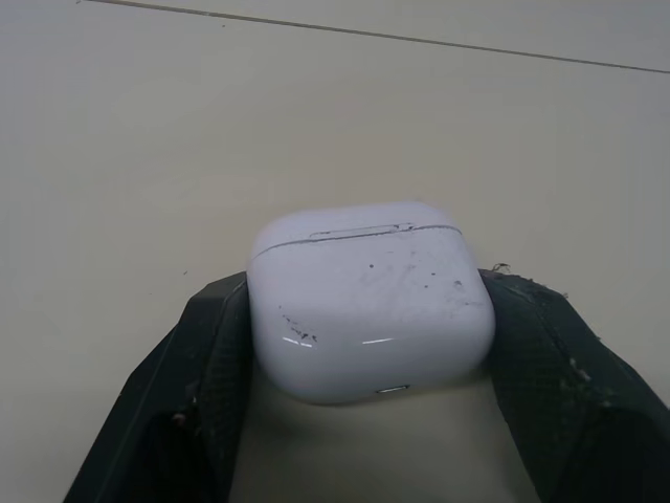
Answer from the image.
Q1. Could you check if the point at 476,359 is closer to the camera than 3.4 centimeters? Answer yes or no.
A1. No

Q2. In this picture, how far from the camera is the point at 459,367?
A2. Approximately 8.1 centimeters

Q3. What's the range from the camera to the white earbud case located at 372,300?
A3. Approximately 7.9 centimeters

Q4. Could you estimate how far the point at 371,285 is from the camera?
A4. Approximately 8.1 centimeters

